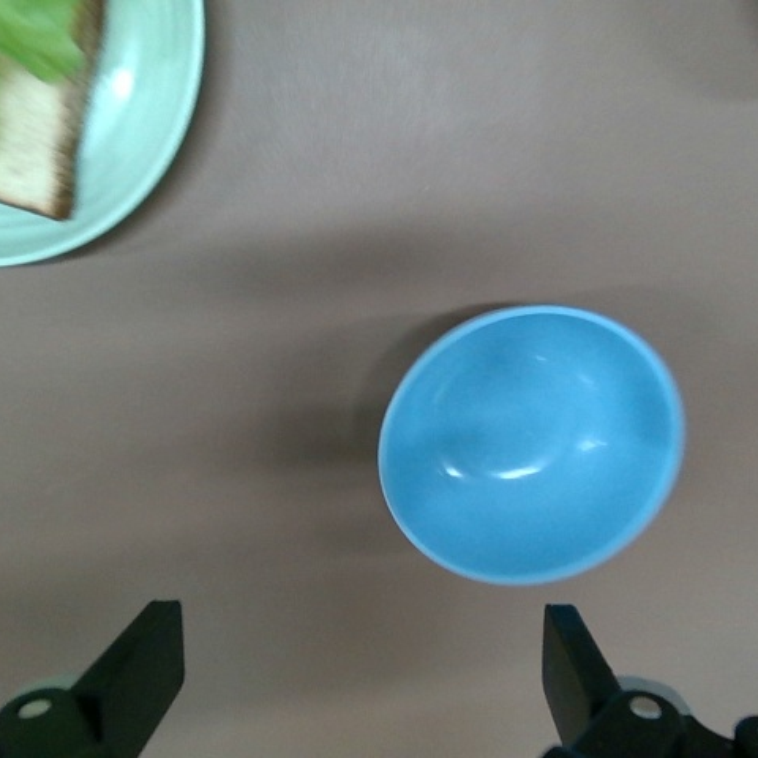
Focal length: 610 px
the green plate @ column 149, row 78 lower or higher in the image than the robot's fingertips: higher
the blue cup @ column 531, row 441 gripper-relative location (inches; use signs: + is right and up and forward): +2.9, +0.8, +5.9
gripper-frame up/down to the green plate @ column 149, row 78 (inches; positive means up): +7.0
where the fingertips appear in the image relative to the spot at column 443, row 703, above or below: above
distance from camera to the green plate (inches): 9.6
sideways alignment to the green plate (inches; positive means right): -3.6
